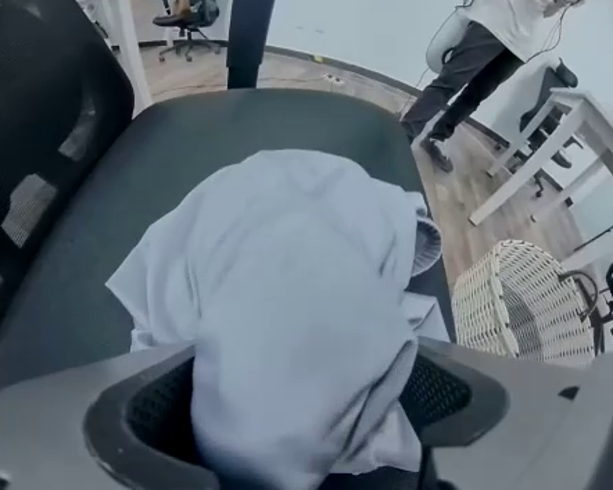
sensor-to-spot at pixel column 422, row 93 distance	0.825 m.
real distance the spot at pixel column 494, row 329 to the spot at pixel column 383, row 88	2.338 m.
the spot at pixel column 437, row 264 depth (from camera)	0.172 m.
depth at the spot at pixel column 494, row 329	0.229 m.
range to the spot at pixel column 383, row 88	1.749 m.
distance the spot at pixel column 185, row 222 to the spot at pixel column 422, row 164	1.310 m.
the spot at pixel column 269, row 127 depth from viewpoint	0.239 m.
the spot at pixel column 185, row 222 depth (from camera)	0.121 m.
